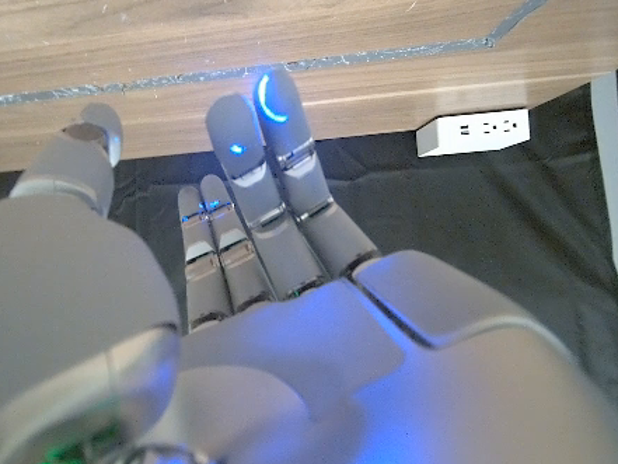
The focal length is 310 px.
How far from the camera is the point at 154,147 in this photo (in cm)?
47.8

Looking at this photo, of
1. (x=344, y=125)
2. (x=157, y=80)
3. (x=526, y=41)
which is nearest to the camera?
(x=157, y=80)

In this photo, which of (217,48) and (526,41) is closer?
(217,48)

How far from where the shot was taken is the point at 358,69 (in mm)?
339

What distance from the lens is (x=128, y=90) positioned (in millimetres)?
291

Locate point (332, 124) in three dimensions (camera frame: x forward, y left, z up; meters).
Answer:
(0.501, -0.032, 0.154)

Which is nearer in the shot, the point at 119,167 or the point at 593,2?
the point at 593,2

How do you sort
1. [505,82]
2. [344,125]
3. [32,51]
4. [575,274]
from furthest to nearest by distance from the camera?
[575,274], [344,125], [505,82], [32,51]

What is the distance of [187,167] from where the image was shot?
541 mm

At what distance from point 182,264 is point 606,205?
0.67 metres

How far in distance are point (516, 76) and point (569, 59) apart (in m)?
0.04

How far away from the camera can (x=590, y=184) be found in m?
0.58

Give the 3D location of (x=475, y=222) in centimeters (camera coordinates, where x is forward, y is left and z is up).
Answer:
(60.6, -27.6, 1.6)

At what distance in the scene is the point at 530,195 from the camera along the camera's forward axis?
603 millimetres

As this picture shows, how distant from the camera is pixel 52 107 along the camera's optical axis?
296 millimetres

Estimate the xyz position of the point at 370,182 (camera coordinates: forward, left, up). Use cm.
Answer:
(59.3, -10.3, 8.1)

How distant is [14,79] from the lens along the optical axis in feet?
0.78

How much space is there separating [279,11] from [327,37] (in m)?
0.06

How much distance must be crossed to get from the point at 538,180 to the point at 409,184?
0.20 meters

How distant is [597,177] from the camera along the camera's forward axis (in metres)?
0.58

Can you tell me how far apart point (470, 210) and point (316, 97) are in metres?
0.36

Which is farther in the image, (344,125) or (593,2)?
(344,125)

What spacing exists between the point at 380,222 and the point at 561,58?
0.942ft
